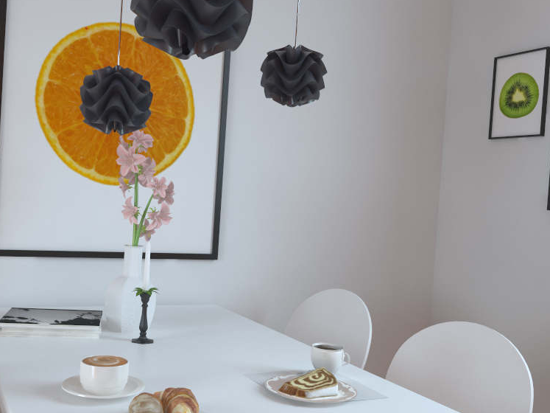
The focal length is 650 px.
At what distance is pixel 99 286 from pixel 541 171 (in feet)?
5.37

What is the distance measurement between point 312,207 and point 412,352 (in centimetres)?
84

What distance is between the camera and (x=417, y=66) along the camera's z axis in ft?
9.23

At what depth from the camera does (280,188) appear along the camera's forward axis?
251cm

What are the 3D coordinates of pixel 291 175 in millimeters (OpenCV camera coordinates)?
(64, -118, 2537)

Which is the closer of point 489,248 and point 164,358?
point 164,358

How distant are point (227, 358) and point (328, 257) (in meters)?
1.10

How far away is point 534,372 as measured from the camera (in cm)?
244

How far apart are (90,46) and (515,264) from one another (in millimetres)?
1739

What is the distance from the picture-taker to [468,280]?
2732 mm

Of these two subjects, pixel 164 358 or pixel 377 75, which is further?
pixel 377 75

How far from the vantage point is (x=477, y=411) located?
171 centimetres

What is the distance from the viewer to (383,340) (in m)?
2.79

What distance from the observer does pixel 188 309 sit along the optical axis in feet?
7.31

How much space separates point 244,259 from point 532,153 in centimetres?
114

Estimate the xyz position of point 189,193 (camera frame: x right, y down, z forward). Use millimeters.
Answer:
(-306, -46, 2323)

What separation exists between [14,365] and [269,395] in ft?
1.84

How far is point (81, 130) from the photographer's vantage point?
6.97 feet

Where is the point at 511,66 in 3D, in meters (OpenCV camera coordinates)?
(0.90, -0.54, 2.59)

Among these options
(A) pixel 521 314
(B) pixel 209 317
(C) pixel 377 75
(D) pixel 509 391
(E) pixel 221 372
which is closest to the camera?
(E) pixel 221 372

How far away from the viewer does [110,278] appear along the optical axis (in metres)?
2.20

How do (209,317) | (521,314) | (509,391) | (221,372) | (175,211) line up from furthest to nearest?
(521,314)
(175,211)
(209,317)
(509,391)
(221,372)
